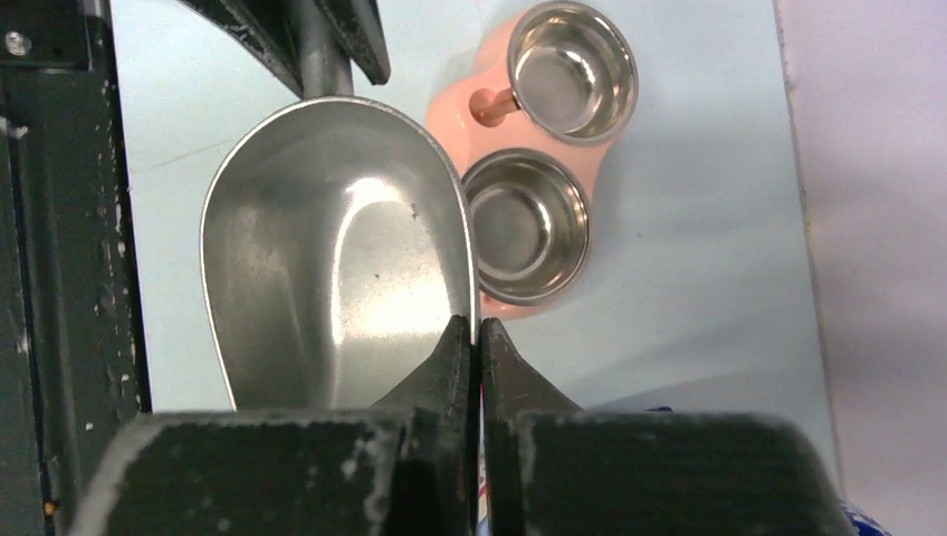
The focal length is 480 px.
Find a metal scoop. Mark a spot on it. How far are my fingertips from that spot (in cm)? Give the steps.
Where the fingertips would meet: pixel (475, 326), depth ≈ 14.9 cm
Metal scoop: pixel (336, 251), depth ≈ 16.4 cm
Forward = object depth − fingertip depth = 16.4 − 14.9 = 1.5 cm
Right of the fingertips ≈ -4.7 cm
Down from the fingertips ≈ -2.4 cm
Straight-line distance = √(forward² + right² + down²) = √(1.5² + (-4.7)² + (-2.4)²) = 5.5 cm
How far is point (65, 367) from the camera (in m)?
0.34
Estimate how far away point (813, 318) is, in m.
0.59
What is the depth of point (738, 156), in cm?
56.4
